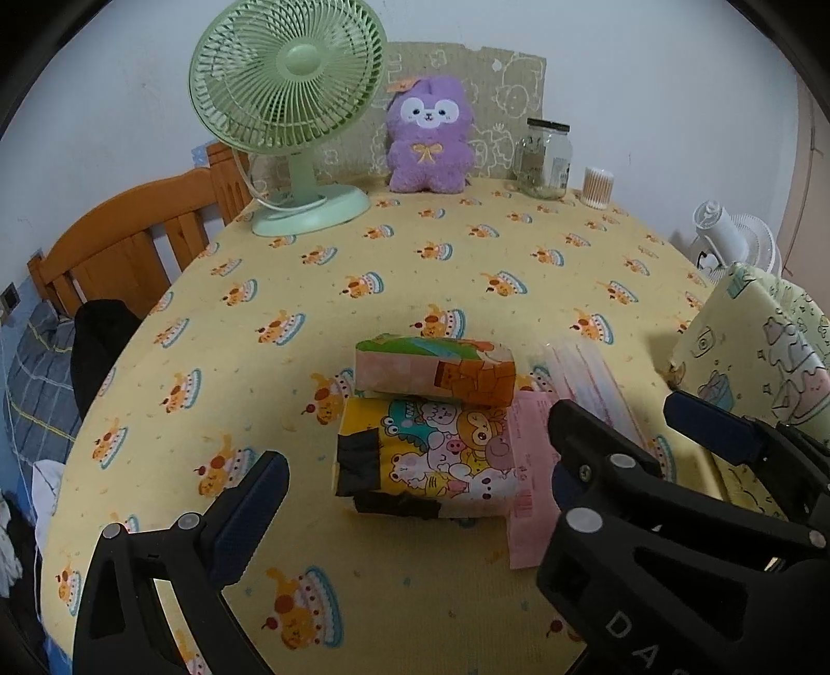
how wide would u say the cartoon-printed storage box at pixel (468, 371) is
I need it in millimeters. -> 28 mm
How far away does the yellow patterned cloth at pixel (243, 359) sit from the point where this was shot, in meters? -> 0.200 m
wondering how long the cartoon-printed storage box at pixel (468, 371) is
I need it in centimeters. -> 6.9 cm
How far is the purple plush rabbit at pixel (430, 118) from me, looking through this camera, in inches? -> 15.0 in
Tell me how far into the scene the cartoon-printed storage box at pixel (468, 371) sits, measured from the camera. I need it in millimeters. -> 133 mm
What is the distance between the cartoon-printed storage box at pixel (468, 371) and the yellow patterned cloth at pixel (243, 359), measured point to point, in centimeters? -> 15.8 cm
